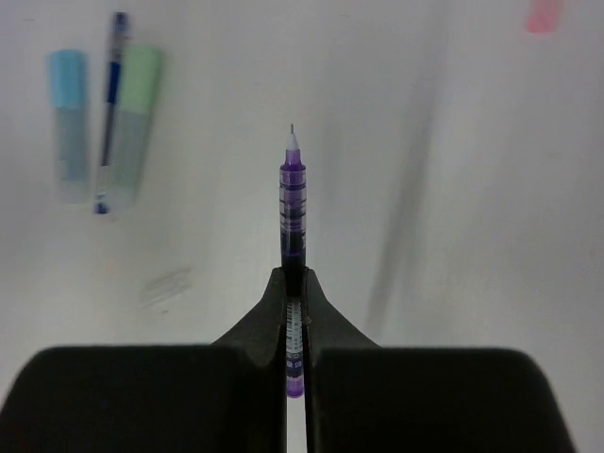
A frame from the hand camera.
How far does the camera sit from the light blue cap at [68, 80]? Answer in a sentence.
The light blue cap at [68, 80] appears at a camera distance of 27.4 centimetres.

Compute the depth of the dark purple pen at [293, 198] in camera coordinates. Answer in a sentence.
Looking through the camera, the dark purple pen at [293, 198] is about 12.2 centimetres away.

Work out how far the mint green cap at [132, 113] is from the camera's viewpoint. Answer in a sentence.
The distance between the lens and the mint green cap at [132, 113] is 26.3 centimetres.

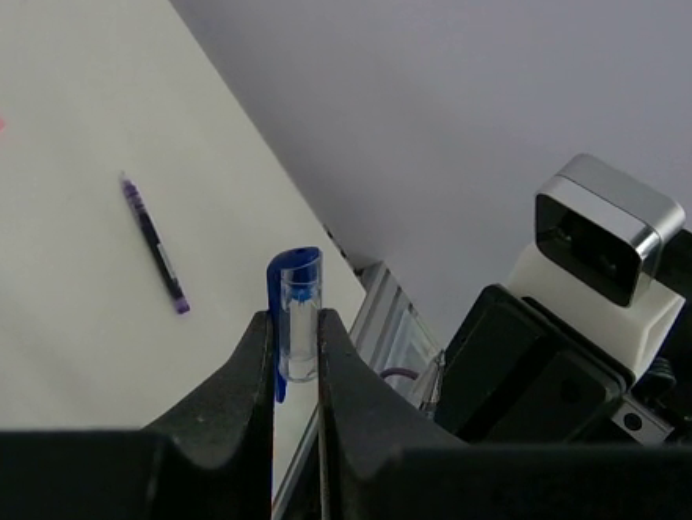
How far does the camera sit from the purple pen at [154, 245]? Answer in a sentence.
The purple pen at [154, 245] appears at a camera distance of 48.1 centimetres.

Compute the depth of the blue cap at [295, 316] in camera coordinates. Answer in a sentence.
Looking through the camera, the blue cap at [295, 316] is about 14.0 centimetres away.

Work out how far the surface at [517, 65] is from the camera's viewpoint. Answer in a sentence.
The distance between the lens and the surface at [517, 65] is 63.1 centimetres.

